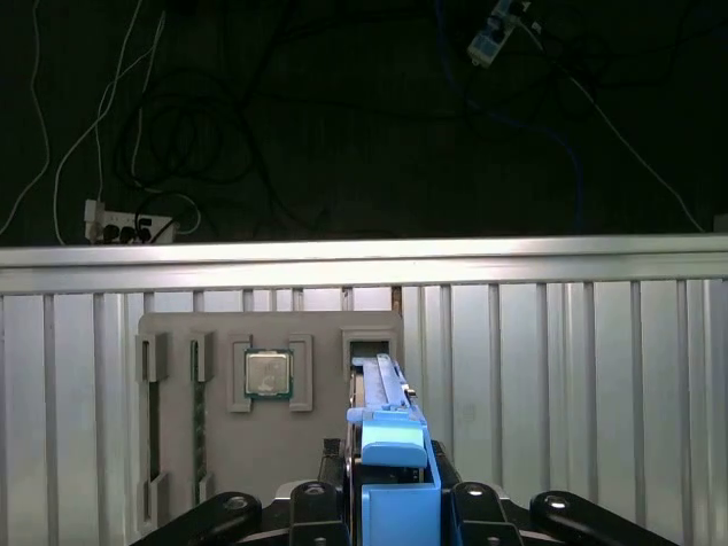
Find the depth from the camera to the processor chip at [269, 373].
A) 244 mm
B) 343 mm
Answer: B) 343 mm
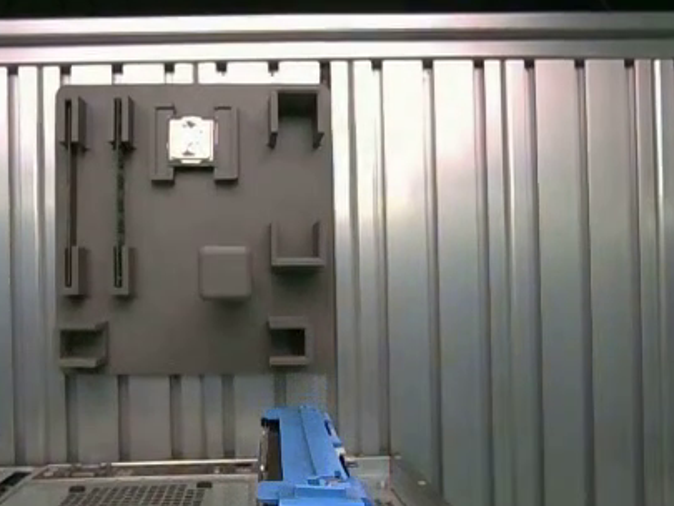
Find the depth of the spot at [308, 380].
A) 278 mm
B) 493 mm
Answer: B) 493 mm
